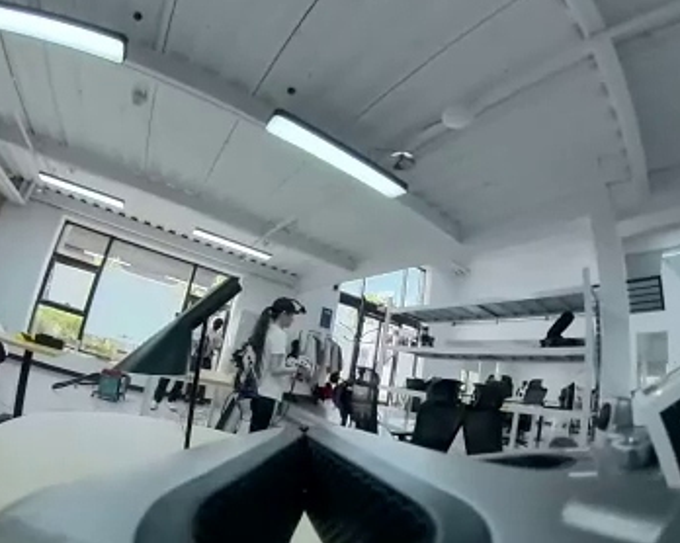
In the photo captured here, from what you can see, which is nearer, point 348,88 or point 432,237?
point 348,88

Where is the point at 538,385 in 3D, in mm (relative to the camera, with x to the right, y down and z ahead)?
(2738, 1518, 3598)

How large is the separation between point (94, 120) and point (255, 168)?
1.538 m

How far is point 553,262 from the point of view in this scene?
4.726 meters

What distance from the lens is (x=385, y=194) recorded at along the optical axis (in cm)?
209.4

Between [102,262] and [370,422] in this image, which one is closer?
[370,422]

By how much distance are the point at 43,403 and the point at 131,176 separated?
249.2 cm

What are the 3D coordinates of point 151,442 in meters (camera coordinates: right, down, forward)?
(-0.553, 0.526, 0.700)

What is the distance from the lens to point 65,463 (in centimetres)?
40.5

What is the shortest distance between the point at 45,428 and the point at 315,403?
487.4cm

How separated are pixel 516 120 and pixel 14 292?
5.669 metres

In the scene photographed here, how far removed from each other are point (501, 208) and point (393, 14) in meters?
1.955

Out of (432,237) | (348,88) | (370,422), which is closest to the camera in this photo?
(348,88)

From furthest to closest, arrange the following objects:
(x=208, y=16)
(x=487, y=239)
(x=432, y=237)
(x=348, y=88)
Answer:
1. (x=432, y=237)
2. (x=487, y=239)
3. (x=348, y=88)
4. (x=208, y=16)

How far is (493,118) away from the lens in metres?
1.686

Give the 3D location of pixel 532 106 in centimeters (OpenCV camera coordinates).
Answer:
(118.8, -98.1, 154.0)

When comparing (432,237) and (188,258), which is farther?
(188,258)

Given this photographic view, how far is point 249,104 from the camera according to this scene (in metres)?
1.675

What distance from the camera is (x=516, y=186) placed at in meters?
2.268

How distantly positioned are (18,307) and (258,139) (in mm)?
4003

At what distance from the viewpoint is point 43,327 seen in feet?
9.498

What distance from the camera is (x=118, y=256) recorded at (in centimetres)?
352.4

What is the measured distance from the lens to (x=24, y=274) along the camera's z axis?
2663 mm
